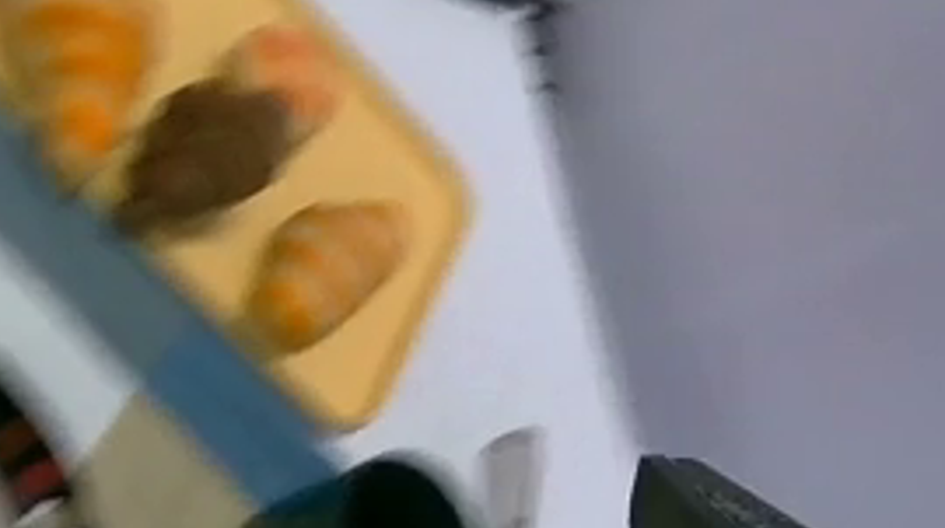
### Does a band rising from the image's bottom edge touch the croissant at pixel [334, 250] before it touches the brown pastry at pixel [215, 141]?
yes

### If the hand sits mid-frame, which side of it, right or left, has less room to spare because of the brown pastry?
left

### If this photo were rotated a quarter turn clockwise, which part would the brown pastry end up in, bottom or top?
top

